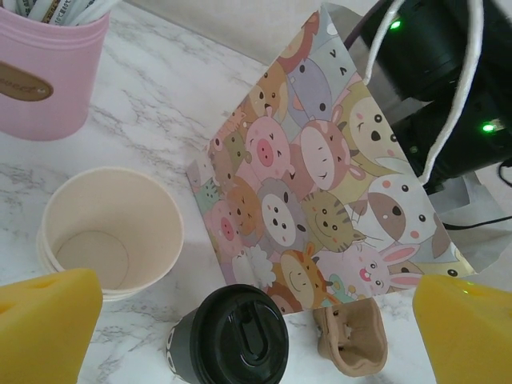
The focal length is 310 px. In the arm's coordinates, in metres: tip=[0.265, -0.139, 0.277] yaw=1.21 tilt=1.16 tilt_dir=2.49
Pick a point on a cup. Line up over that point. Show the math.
Cup: pixel (232, 340)
Where the gripper would land: (97, 348)
Gap right in the image ≈ 0.073 m
Gap up in the image ≈ 0.003 m
Image right, in the arm's axes = (cos(yaw), sin(yaw)) = (cos(1.21), sin(1.21)) = (0.353, 0.936)
Image up, in the arm's axes = (-sin(yaw), cos(yaw)) = (-0.936, 0.353)
Move = gap right × image right + gap up × image up = 0.073 × (0.353, 0.936) + 0.003 × (-0.936, 0.353) = (0.023, 0.069) m
New position = tip + move = (0.265, -0.139) + (0.023, 0.069) = (0.288, -0.070) m
Distance to move = √(0.023² + 0.069²) = 0.073 m
Lined up already (within 0.02 m)? 0.073 ≥ 0.02, so no
